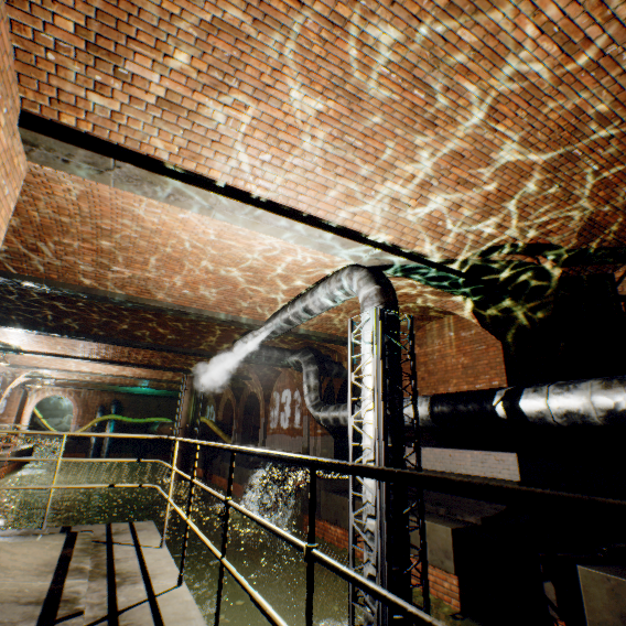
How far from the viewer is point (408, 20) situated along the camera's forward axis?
9.98 feet

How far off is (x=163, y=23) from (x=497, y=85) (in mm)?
3155

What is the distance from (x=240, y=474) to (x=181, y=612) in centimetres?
1336

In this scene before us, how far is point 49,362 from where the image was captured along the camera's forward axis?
18.6 metres

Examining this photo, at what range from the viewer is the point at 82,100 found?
11.6ft

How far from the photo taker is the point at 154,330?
1205 centimetres

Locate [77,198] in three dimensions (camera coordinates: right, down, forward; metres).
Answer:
(-3.59, -1.73, 5.30)

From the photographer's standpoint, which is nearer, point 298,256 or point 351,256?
point 351,256

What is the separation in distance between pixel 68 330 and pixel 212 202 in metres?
10.00

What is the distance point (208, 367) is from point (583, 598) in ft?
53.3

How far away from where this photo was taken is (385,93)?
12.0 ft

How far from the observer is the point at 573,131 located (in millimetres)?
4068

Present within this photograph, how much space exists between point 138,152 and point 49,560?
4.42 meters

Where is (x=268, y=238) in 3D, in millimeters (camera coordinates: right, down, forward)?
(-760, -1246, 5952)

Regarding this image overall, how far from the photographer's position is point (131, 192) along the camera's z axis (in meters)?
4.49

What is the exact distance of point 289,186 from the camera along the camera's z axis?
4.67 m

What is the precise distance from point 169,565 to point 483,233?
6.25m

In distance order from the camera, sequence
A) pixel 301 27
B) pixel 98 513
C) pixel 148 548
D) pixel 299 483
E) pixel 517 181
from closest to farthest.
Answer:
pixel 301 27, pixel 148 548, pixel 517 181, pixel 299 483, pixel 98 513

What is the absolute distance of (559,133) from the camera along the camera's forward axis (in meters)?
4.11

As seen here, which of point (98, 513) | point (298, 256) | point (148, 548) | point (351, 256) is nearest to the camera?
point (148, 548)

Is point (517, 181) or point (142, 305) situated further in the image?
point (142, 305)

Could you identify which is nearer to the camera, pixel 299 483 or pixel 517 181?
pixel 517 181

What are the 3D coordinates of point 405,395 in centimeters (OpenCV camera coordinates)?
(281, 253, 1085)
